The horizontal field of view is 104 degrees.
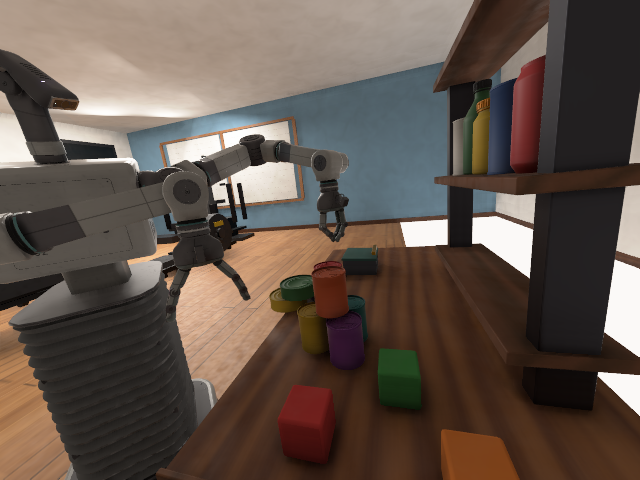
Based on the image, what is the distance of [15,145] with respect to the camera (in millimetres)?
5206

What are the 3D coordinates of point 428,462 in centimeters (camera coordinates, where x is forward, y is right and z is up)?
(25.0, 10.9, -22.3)

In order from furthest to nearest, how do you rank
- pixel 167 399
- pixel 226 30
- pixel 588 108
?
pixel 226 30 > pixel 167 399 > pixel 588 108

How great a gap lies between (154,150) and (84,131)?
1510mm

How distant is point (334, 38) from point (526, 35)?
14.284 ft

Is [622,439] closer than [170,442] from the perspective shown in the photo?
Yes

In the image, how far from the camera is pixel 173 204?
0.450 meters

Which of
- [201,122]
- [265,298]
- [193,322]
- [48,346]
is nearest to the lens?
[48,346]

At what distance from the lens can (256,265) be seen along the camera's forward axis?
3.801m

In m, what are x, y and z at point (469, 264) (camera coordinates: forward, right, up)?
(0.555, 0.333, -0.055)

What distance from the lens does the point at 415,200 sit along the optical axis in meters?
5.788

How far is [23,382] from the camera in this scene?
1702 millimetres

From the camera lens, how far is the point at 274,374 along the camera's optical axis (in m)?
0.393

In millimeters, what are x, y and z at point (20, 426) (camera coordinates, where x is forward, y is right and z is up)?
(1343, -1613, -1005)

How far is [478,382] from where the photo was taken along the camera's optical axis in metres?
0.336

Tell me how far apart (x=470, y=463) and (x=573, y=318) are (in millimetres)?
186

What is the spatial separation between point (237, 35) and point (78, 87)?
10.636 feet

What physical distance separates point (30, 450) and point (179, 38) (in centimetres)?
435.8

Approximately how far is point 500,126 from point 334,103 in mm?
6173

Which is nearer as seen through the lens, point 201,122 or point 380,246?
point 380,246

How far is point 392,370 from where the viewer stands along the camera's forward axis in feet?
1.009

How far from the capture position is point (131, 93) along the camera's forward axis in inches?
191.02

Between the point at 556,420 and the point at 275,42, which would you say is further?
the point at 275,42
